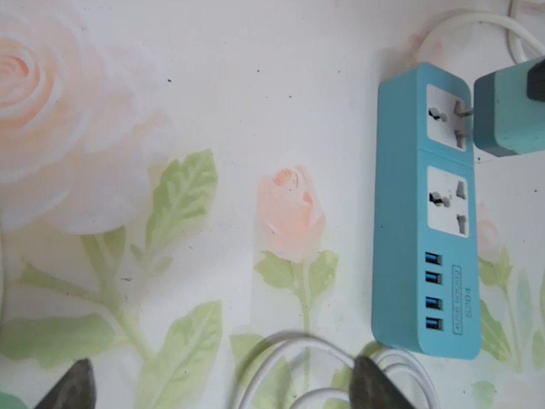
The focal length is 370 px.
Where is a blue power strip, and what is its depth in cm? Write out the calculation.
Position in the image: (424, 275)
Opposite edges: (426, 64), (426, 354)
Size in pixels = 354 - 64 = 290 px
Actual size: about 15.7 cm
Distance from the camera = focal length * actual size / size in pixels = 370 * 15.7 / 290 = 20.0 cm
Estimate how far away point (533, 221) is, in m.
0.30
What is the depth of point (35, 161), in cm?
16.3
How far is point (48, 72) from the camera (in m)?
0.17
